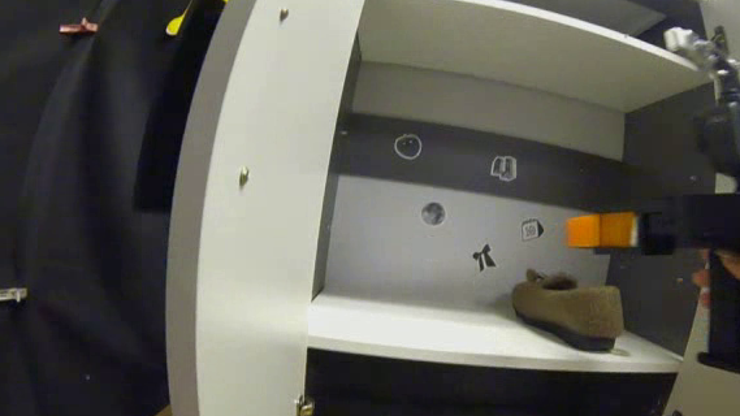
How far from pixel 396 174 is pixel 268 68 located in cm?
50.4

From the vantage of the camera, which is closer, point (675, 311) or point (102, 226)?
point (675, 311)

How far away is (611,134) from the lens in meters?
0.662

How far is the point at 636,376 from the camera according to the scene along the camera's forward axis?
46.4 cm

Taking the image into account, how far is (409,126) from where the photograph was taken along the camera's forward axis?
0.695 meters

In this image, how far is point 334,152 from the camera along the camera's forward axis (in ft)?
1.854

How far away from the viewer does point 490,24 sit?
0.483 meters

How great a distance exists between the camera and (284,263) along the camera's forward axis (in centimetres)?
29.4

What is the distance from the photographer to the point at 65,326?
76.5cm

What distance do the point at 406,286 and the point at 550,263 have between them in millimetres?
257

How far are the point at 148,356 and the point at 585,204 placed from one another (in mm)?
1010

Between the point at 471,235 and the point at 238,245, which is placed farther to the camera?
the point at 471,235

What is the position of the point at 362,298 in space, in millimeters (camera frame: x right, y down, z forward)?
(-14, 163, 649)

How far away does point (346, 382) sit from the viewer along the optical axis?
0.660 meters

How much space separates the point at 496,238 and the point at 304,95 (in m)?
0.492

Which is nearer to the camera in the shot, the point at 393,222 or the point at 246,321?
the point at 246,321

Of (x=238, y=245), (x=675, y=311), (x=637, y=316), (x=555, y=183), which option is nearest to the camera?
(x=238, y=245)

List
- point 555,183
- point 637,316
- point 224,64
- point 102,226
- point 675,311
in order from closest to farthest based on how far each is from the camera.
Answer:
point 224,64, point 675,311, point 637,316, point 555,183, point 102,226

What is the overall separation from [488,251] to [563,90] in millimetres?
352

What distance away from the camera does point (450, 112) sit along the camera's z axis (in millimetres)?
690

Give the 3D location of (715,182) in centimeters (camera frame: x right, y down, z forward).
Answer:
(43.3, -6.0, 39.6)

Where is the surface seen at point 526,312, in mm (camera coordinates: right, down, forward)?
(232, 172, 566)

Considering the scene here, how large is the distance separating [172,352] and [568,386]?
703mm
